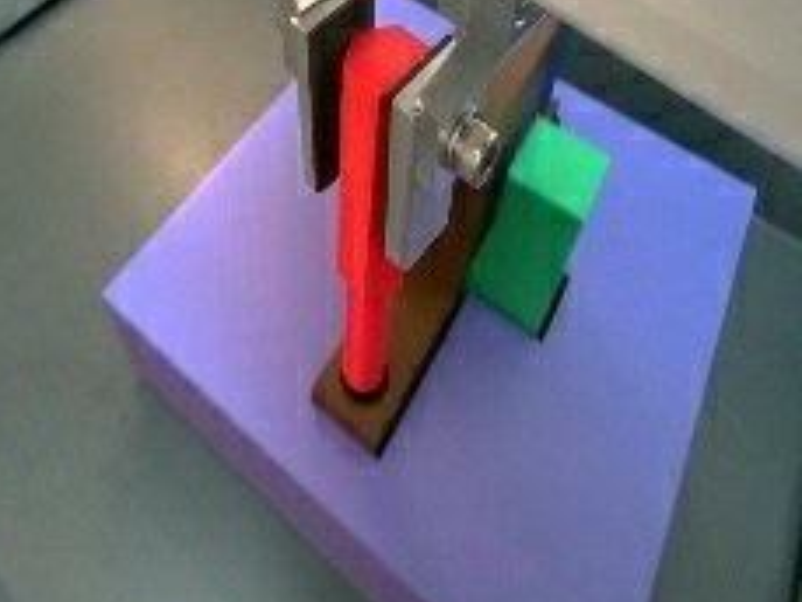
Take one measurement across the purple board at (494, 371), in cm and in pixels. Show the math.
Actual span ~ 24.3 cm
Opposite edges: (323, 548), (699, 161)
Span in the image = sqrt((699 - 323)**2 + (548 - 161)**2) = 540 px
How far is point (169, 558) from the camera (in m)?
0.244
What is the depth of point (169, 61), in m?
0.393
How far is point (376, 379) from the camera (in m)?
0.202
